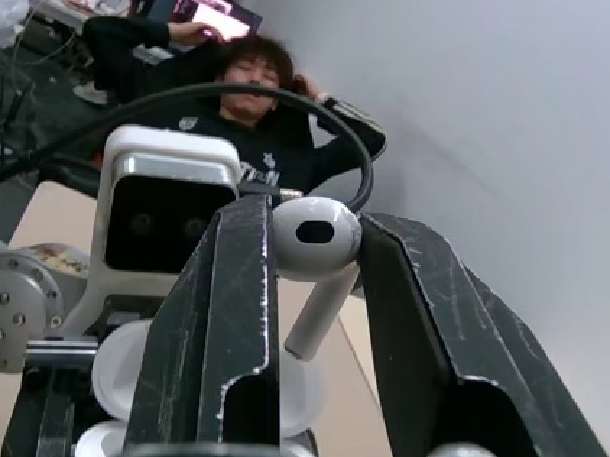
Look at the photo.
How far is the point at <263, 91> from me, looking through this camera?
27.7cm, roughly.
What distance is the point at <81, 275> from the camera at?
Estimated at 27.3cm.
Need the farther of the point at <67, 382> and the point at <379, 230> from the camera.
The point at <67, 382>, by depth.
